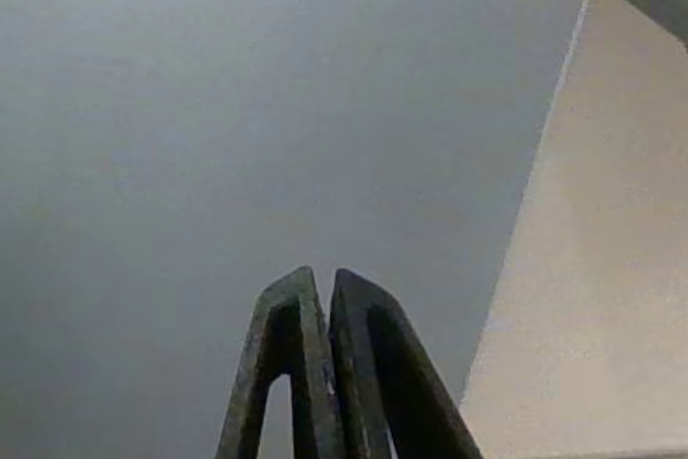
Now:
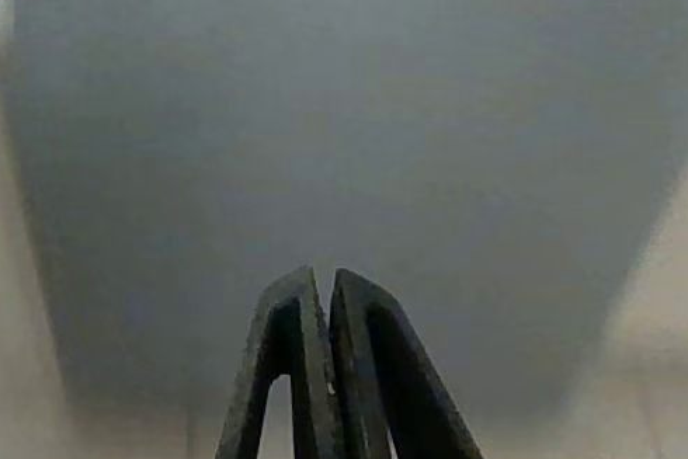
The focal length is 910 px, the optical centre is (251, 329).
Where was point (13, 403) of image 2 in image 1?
out of view
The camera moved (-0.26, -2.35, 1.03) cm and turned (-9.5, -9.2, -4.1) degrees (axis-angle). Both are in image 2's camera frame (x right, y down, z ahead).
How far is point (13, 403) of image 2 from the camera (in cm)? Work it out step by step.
Same point in image 1: out of view, so can't triangulate
Depth by eye ≈ 117.4 cm
